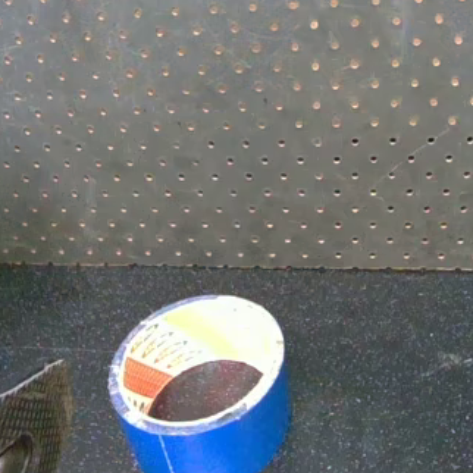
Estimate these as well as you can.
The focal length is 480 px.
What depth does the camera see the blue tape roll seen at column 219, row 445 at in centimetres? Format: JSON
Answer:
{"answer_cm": 20.4}
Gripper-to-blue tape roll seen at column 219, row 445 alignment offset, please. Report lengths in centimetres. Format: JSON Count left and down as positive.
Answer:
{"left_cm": 3.3, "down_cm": 10.8}
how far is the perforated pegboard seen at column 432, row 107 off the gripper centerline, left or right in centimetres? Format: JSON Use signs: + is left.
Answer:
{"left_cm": -8.7}
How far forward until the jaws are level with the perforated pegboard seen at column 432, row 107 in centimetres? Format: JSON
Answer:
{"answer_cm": 24.5}
